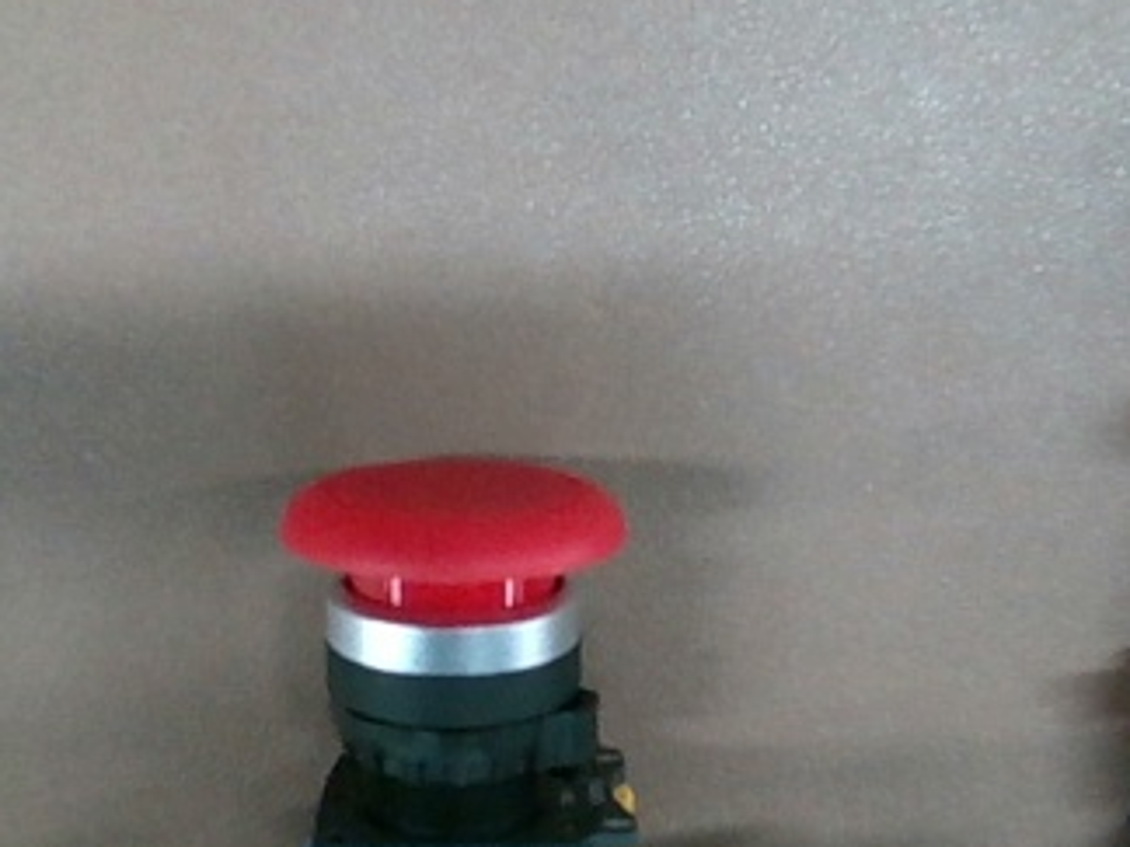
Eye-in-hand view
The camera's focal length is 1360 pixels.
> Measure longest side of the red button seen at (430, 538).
3.7 centimetres
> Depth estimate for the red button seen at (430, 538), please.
14.2 centimetres
